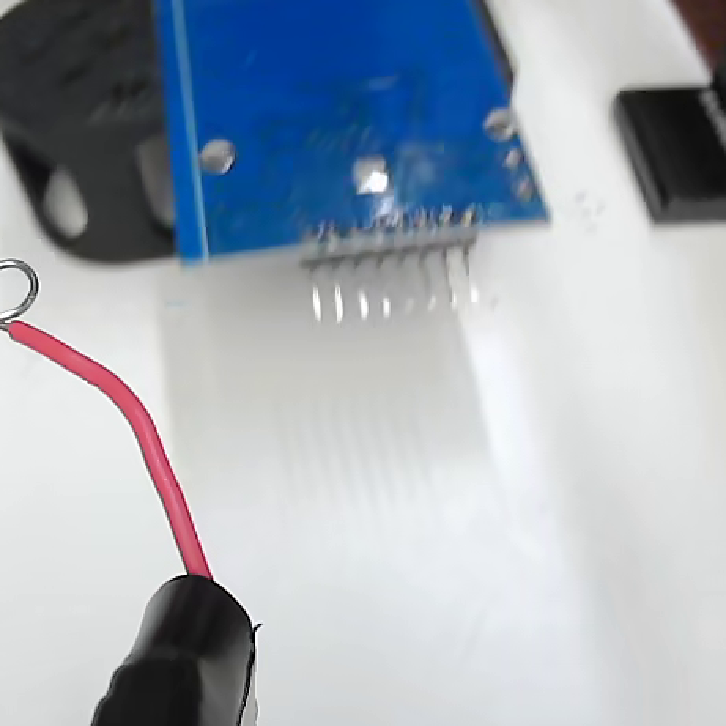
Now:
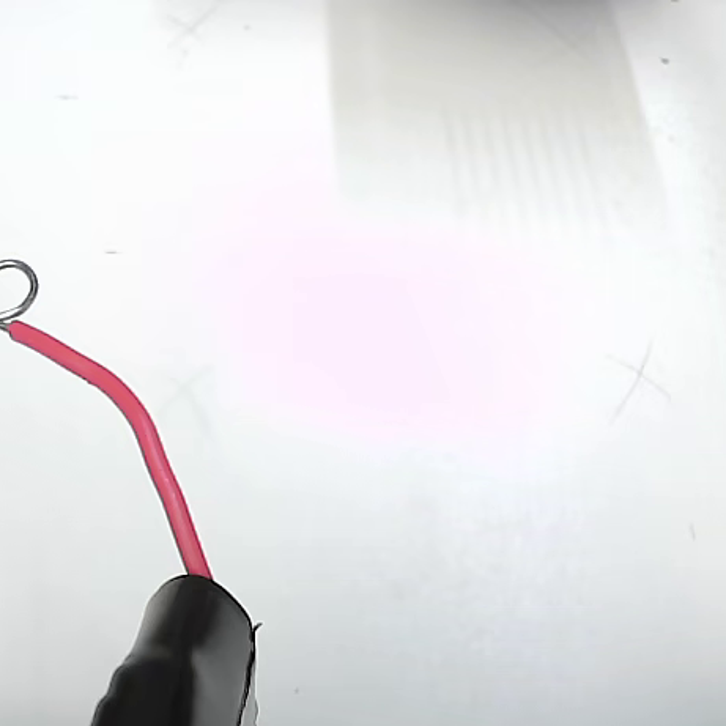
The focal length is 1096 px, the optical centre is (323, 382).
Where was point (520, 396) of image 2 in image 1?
[361, 700]
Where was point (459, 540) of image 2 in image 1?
out of view
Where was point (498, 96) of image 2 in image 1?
[324, 384]
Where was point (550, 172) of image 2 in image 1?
[378, 463]
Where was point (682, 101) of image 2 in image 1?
[514, 347]
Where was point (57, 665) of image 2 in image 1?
out of view
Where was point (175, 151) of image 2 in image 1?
[30, 491]
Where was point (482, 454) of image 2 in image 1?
out of view
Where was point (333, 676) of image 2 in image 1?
out of view
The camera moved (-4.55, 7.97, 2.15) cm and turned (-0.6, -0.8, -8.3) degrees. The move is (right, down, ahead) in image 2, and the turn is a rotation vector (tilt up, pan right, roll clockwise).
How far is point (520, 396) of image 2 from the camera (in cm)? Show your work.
Same point in image 1: (361, 700)
Lens distortion: too large to triangulate
Depth by eye ≈ 25.9 cm
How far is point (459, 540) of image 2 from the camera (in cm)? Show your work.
Same point in image 1: out of view, so can't triangulate
Depth by eye ≈ 24.3 cm
